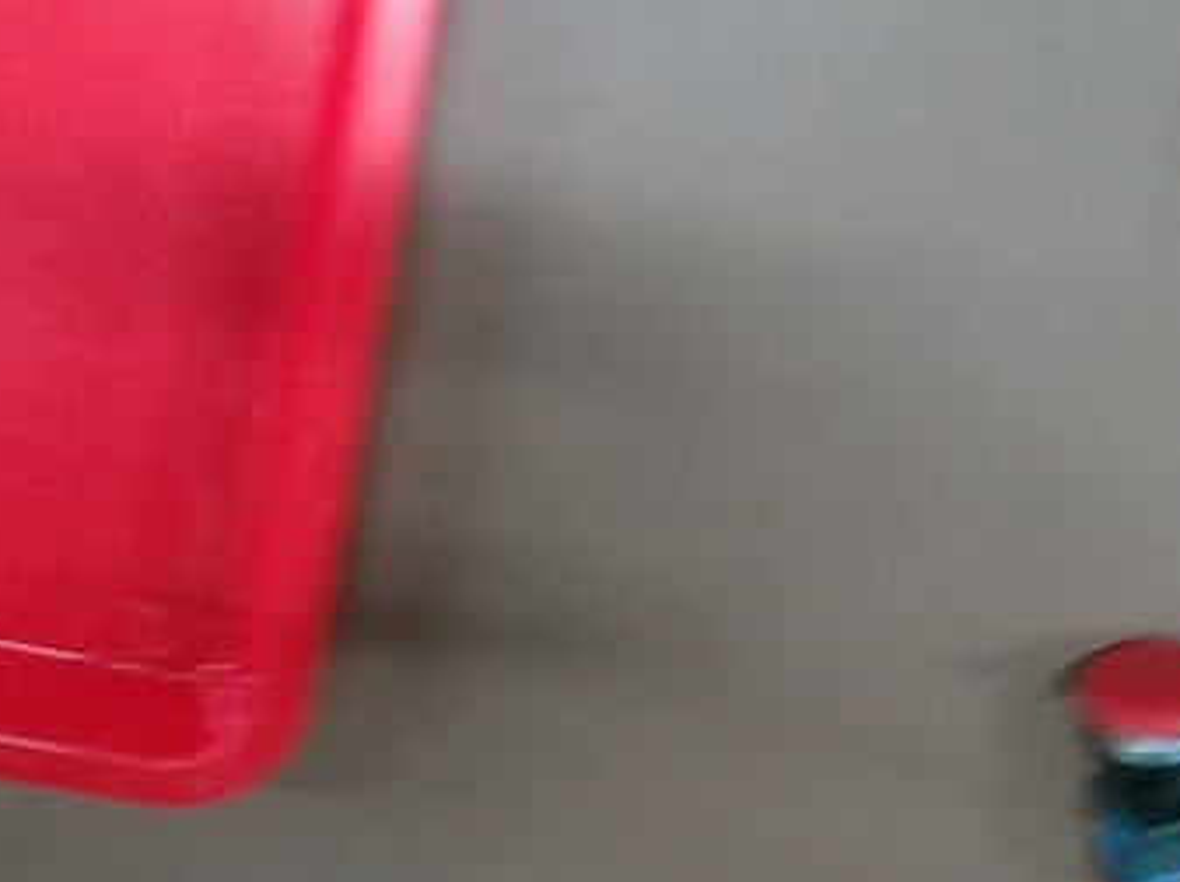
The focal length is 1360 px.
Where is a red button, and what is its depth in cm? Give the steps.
Location: (1143, 691)
Edge pixels: (1160, 638), (1160, 740)
Apparent size = 740 - 638 = 102 px
Actual size ≈ 2.8 cm
Depth = focal length * actual size / apparent size = 1360 * 2.8 / 102 = 37.3 cm
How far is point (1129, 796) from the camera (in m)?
0.375
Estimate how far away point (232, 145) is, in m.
0.331
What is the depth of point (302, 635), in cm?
35.5
